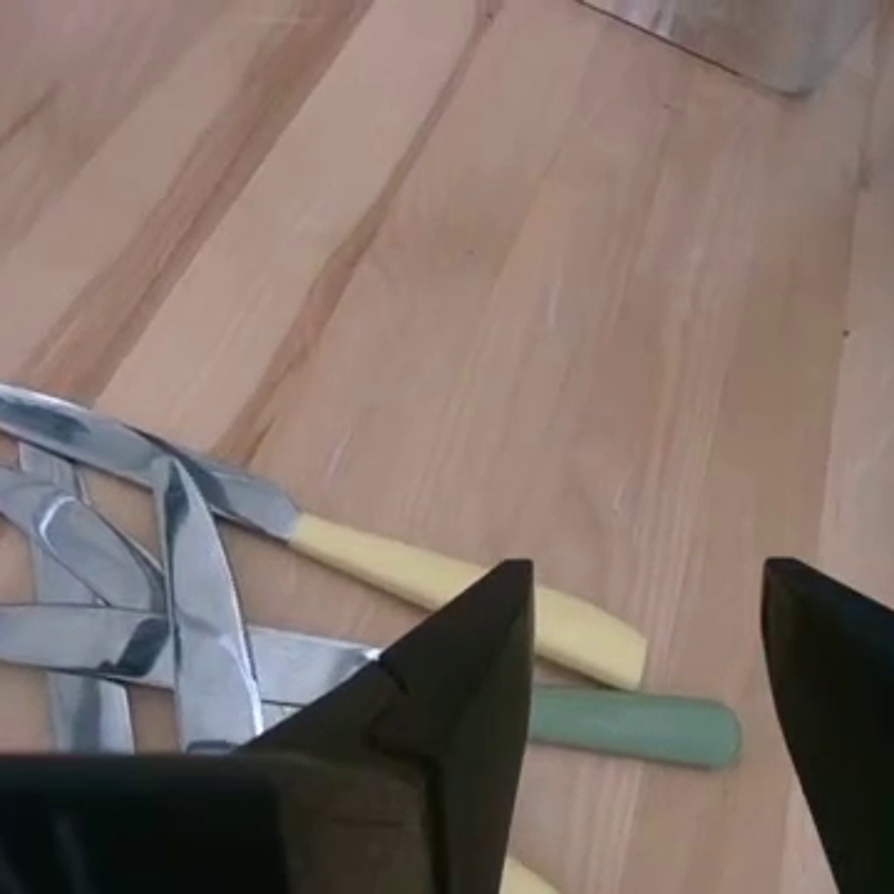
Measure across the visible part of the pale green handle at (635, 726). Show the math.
True span: about 1.8 cm
Endpoints: (632, 758), (640, 694)
Span in pixels = sqrt((640 - 632)^2 + (758 - 694)^2) = 64 px
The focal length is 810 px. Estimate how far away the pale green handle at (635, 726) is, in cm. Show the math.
Distance from the camera = focal length * true span / span in pixels = 810 * 1.8 / 64 = 22.8 cm
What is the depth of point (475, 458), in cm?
25.6
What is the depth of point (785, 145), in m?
0.375
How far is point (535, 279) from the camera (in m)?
0.295
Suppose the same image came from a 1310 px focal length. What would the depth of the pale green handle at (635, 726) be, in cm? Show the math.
Distance from the camera = focal length * true span / span in pixels = 1310 * 1.8 / 64 = 36.8 cm
